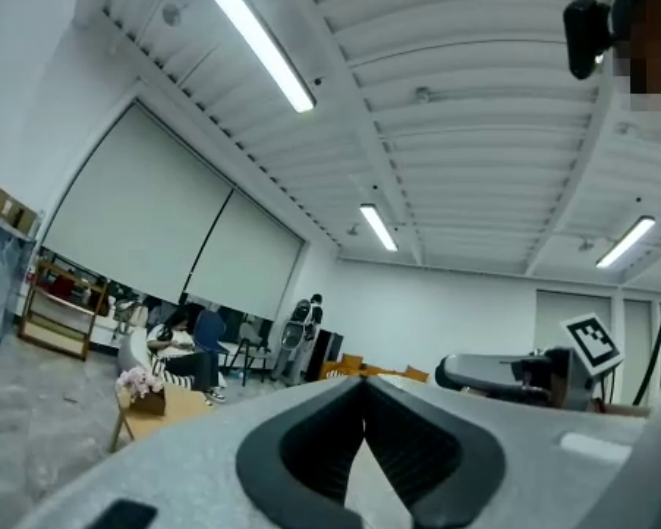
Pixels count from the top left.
1. Guess how far the surface at [430, 178] is from the lens.
7.3 feet
2. Estimate the true distance between the surface at [334, 230] and the surface at [534, 287].
12.8 feet
3. In this image, which is closer: the surface at [169, 371] or the surface at [334, 230]?
the surface at [169, 371]
4. How far apart, point to point, are the surface at [484, 248] and the surface at [293, 151]?
10.5 feet
5. The surface at [534, 287] is how far from the camera?
9.6 feet
6. What's the distance to the surface at [293, 151] from the camera position?
8.5 feet
7. depth from camera for the surface at [484, 248]
10.0 feet
8. Let me know the depth of the surface at [518, 85].
3.2 feet
